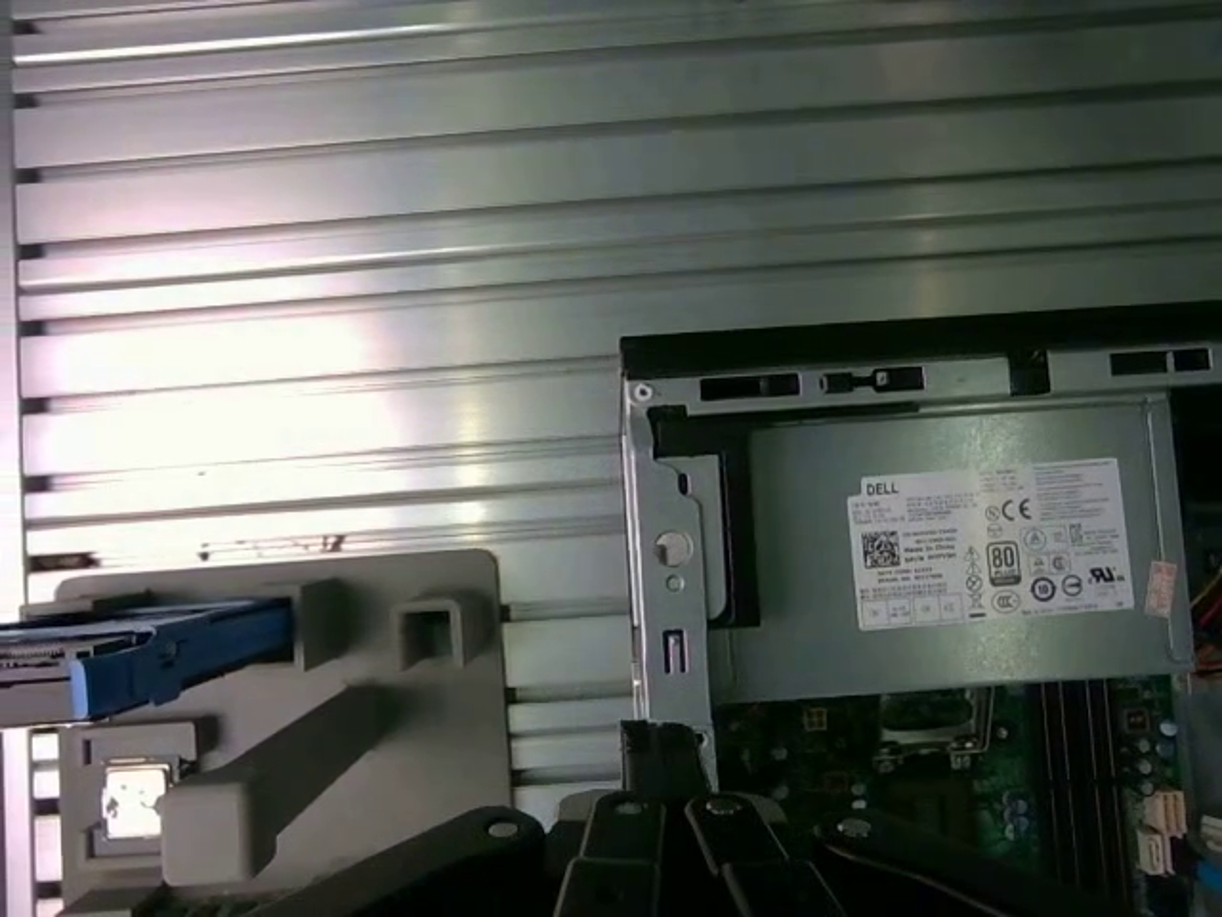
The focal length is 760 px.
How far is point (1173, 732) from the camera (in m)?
0.337
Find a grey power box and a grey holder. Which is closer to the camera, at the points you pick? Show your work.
Grey power box: at (938, 574), depth ≈ 21.0 cm
Grey holder: at (361, 726), depth ≈ 34.3 cm
Depths: 21.0 < 34.3
Closer: grey power box
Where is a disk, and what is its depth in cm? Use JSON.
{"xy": [163, 648], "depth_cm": 23.8}
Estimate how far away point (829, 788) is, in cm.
34.1
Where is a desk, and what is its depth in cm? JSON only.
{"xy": [382, 287], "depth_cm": 37.9}
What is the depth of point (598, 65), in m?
0.383
